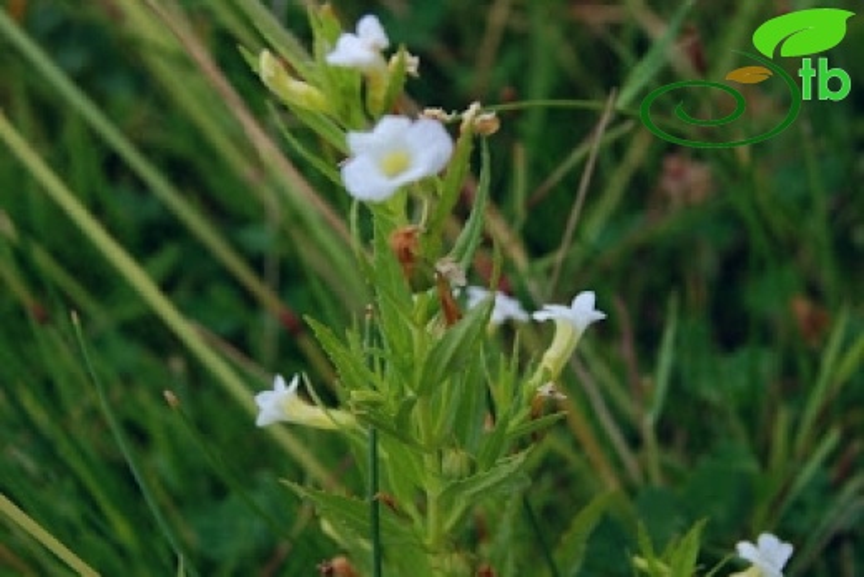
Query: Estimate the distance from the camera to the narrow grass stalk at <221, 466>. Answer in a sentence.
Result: The depth of the narrow grass stalk at <221, 466> is 309 mm.
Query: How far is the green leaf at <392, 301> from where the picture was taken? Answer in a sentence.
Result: The z-distance from the camera to the green leaf at <392, 301> is 263 mm.
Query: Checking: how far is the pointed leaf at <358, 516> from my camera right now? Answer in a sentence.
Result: The distance from the camera to the pointed leaf at <358, 516> is 276 mm.
